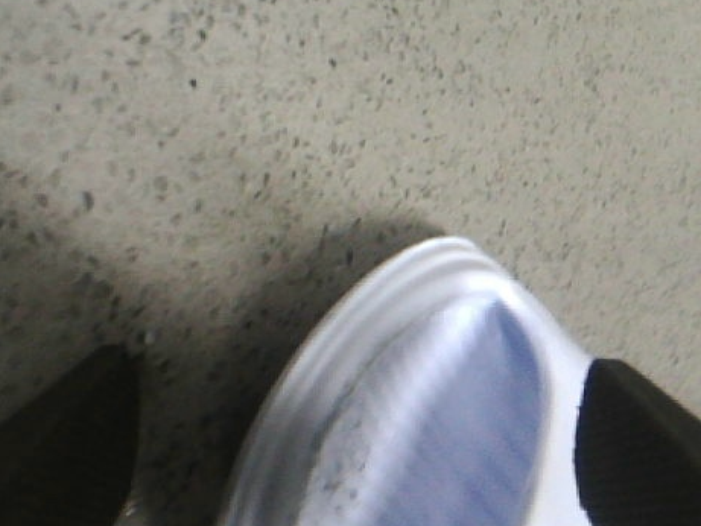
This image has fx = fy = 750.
the spot at (104, 280) camera range = 13cm
the spot at (265, 301) / the spot at (104, 280) distance = 3cm
measured distance the spot at (209, 347) to the spot at (393, 286) = 4cm
measured depth of the spot at (250, 371) = 15cm
depth of the spot at (587, 338) = 24cm
the spot at (265, 301) camera distance = 15cm
